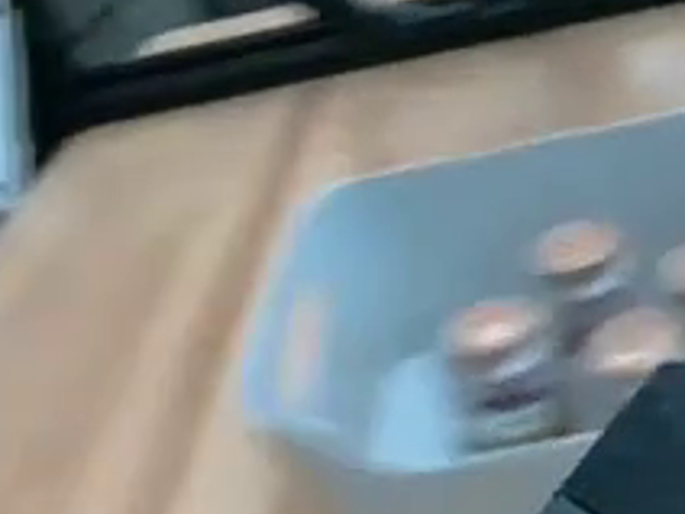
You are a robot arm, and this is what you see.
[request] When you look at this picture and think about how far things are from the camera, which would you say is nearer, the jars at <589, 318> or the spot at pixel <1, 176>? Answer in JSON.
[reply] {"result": "jars at <589, 318>"}
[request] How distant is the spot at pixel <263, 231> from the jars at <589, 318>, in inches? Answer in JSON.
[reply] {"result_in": 10.5}
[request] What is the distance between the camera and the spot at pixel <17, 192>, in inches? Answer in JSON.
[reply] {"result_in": 27.9}
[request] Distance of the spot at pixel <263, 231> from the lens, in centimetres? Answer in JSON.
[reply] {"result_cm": 57.0}
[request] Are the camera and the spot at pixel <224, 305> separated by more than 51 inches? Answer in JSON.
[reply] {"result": false}
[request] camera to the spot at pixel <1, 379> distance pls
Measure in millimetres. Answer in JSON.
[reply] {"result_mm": 523}
